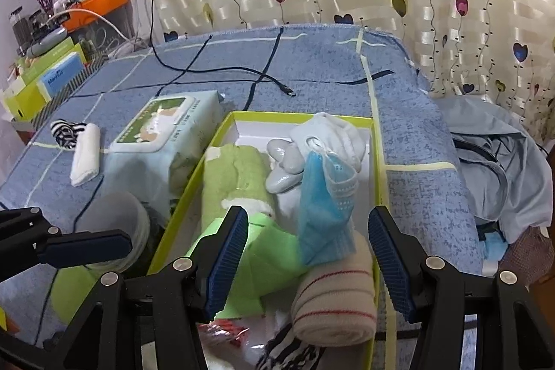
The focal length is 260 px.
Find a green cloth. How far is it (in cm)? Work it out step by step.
Pixel: (237, 174)
Edge pixels: (202, 188), (266, 177)
Span in the image = √((266 − 202)² + (188 − 177)²) = 65 px
True span ≈ 5.3 cm
Depth = focal length × true span / span in the image = 260 × 5.3 / 65 = 21.2 cm
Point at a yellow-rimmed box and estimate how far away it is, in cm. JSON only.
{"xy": [242, 128], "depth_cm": 28.0}
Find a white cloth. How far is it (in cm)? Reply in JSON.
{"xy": [332, 309], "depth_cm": 11.0}
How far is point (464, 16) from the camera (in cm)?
48.4
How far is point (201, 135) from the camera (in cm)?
24.0
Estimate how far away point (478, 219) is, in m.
0.469
